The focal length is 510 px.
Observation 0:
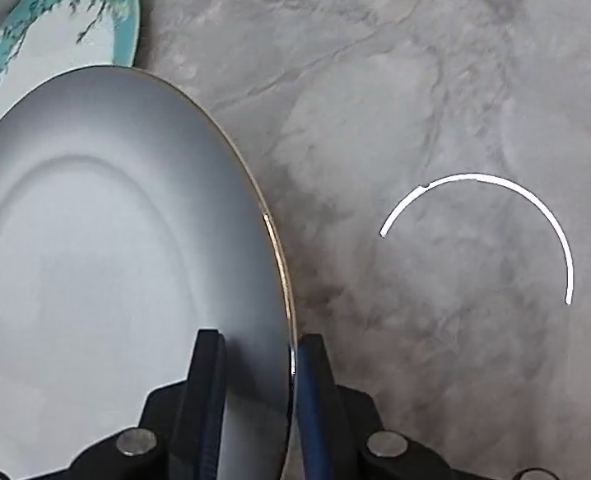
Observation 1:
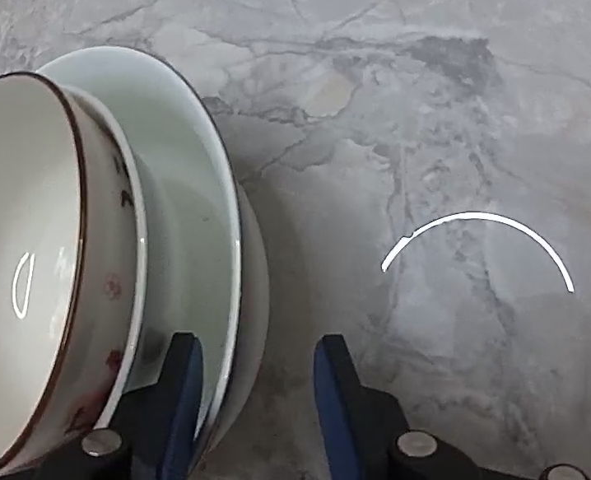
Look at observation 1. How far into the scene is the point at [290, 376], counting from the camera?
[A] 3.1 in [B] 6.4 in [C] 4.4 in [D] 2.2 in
[B] 6.4 in
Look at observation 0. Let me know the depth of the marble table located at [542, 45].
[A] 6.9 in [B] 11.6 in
[A] 6.9 in
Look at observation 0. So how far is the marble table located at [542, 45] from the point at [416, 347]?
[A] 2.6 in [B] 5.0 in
[B] 5.0 in
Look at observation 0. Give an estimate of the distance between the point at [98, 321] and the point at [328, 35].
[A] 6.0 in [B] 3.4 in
[A] 6.0 in
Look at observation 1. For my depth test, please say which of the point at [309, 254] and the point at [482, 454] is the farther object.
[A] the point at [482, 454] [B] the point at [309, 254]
[B] the point at [309, 254]
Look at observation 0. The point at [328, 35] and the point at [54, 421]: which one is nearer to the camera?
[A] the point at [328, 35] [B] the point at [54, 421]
[B] the point at [54, 421]
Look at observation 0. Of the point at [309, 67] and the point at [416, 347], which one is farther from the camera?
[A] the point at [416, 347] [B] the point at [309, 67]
[B] the point at [309, 67]
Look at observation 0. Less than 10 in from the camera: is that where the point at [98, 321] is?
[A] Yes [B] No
[A] Yes
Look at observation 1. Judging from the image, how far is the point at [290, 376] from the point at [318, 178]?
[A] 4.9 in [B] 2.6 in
[B] 2.6 in
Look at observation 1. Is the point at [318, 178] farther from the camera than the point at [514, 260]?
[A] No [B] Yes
[B] Yes
